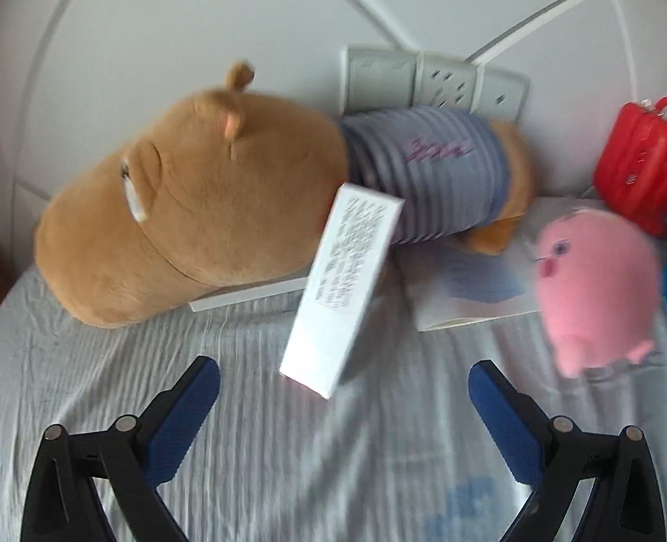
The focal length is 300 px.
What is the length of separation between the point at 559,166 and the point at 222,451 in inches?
24.72

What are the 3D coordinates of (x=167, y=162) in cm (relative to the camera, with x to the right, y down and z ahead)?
(-9.9, -6.4, 15.0)

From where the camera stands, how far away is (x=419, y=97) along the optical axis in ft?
0.975

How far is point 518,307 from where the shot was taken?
0.256 meters

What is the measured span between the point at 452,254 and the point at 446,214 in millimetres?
71

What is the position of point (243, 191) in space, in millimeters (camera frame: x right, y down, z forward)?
(-51, -45, 161)

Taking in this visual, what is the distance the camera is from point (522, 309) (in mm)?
255

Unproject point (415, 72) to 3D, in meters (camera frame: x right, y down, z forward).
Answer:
(0.091, -0.224, 0.275)

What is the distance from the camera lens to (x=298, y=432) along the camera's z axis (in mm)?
189

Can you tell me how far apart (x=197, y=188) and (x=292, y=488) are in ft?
0.649

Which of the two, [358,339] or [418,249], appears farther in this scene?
[418,249]

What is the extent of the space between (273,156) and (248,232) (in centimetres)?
4.8

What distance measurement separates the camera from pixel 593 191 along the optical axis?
431mm

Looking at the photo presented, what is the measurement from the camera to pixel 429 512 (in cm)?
14.7

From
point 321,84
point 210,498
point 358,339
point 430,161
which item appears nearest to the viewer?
point 210,498

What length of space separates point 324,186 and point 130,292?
0.154 metres

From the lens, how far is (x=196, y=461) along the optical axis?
16.8 cm

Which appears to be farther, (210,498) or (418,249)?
(418,249)

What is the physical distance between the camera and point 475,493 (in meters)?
0.152

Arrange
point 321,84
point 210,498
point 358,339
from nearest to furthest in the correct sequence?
point 210,498 < point 358,339 < point 321,84

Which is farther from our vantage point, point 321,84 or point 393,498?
point 321,84

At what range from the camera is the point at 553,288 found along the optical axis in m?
0.192

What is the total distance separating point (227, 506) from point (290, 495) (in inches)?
1.82
